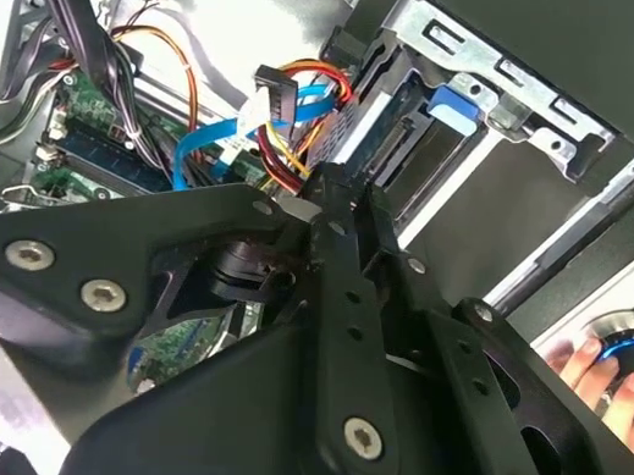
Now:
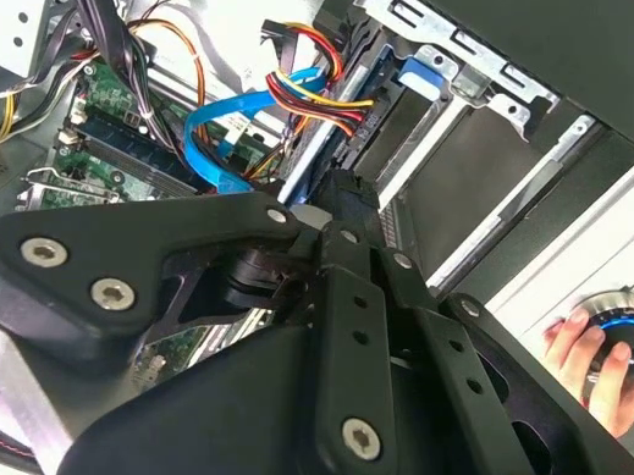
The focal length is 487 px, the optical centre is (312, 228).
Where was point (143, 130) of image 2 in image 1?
[129, 145]
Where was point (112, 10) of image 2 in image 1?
[92, 20]
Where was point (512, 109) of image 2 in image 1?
[556, 144]
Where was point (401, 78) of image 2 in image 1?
[431, 110]
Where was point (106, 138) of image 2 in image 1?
[89, 155]
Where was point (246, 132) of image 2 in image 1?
[243, 150]
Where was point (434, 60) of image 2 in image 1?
[470, 89]
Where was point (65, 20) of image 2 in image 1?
[40, 28]
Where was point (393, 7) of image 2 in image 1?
[429, 31]
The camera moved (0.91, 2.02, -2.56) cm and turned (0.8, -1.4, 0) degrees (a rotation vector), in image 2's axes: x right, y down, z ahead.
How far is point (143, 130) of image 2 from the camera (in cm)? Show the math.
In image 1: (129, 145)
Lens distortion: small
Without the rotation = (129, 145) rotated by (-0.8, 1.4, 0) degrees = (143, 153)
Parallax in y = 153 - 130 = 23 px
Pixels from centre = 153 - 228 = -75 px
Depth = (focal length · move down - pixels from centre · move ahead) / parallax = (487 · 2.02 - (-75) · (-2.56)) / 23 = (983.74 - 192) / 23 = 791.74 / 23 = 34.4 cm
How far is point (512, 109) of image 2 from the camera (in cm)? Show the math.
In image 1: (556, 144)
Lens distortion: small
Without the rotation = (556, 144) rotated by (-0.8, 1.4, 0) degrees = (570, 150)
Parallax in x = 570 - 512 = 58 px
Pixels from centre = 570 - 312 = 258 px
Depth = (focal length · move right - pixels from centre · move ahead) / parallax = (487 · 0.91 - 258 · (-2.56)) / 58 = (443.17 - (-660.48)) / 58 = 1103.65 / 58 = 19.0 cm
